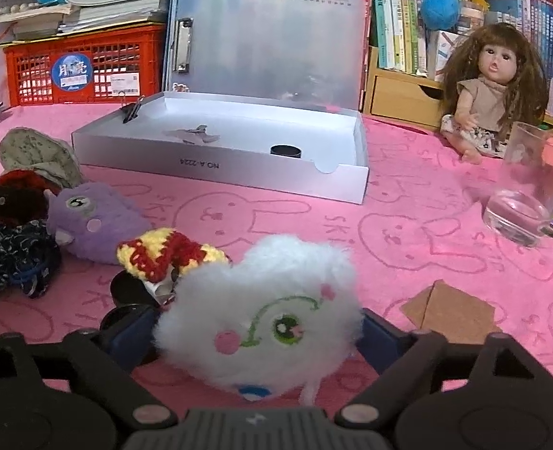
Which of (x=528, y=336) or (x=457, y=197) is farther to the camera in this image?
(x=457, y=197)

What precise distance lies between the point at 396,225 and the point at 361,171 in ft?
0.174

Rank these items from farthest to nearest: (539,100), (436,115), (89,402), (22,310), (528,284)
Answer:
(436,115)
(539,100)
(528,284)
(22,310)
(89,402)

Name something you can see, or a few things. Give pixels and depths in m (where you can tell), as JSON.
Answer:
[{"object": "white fluffy plush", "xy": [266, 323], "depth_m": 0.121}, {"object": "doll", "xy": [491, 88], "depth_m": 0.460}, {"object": "glass mug", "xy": [534, 189]}, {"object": "open white box", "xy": [338, 182], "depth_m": 0.295}]

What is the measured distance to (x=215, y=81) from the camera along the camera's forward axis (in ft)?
1.849

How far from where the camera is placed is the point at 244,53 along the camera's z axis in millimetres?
549

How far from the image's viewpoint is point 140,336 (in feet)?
0.358

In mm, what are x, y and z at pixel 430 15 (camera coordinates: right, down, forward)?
(273, -362, 500)

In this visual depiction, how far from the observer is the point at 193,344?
0.117 metres

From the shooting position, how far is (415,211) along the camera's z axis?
308 millimetres

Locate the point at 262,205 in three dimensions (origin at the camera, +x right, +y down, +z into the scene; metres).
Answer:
(-0.011, -0.016, 0.288)

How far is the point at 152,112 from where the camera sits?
473 mm

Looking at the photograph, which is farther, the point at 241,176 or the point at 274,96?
the point at 274,96

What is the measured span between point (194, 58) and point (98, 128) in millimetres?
254

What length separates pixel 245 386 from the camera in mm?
117

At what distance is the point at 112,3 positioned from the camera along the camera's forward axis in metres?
0.491

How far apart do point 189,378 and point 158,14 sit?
585mm

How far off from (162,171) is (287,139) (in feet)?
0.567
